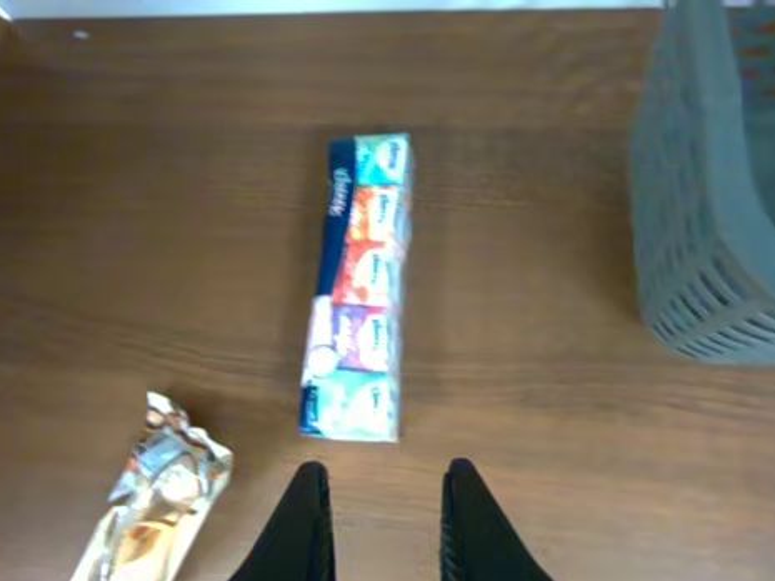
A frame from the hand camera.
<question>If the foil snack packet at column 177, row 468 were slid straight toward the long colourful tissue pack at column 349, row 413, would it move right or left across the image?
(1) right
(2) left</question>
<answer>(1)</answer>
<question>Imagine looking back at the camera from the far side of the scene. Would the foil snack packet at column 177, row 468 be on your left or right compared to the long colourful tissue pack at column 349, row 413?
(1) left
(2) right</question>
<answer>(2)</answer>
